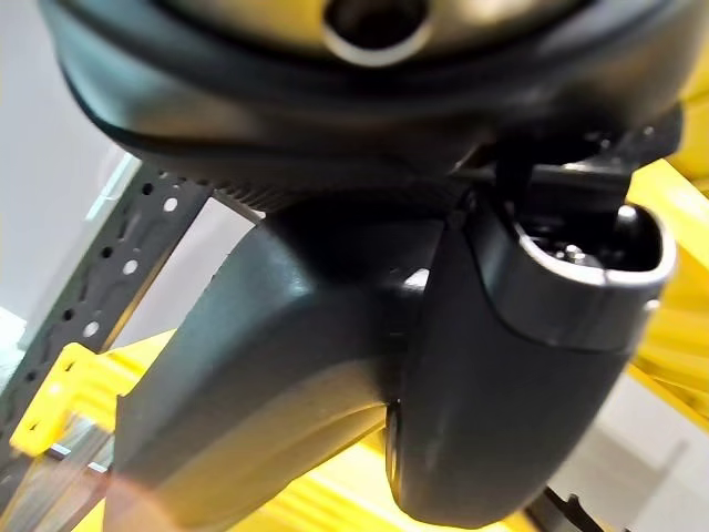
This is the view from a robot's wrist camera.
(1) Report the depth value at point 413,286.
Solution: Approximately 7.8 cm.
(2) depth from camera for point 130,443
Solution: Approximately 13.0 cm.
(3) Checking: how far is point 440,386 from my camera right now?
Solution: Approximately 7.1 cm.
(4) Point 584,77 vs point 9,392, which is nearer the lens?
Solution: Point 584,77.
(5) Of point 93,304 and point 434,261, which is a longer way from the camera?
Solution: Point 93,304.
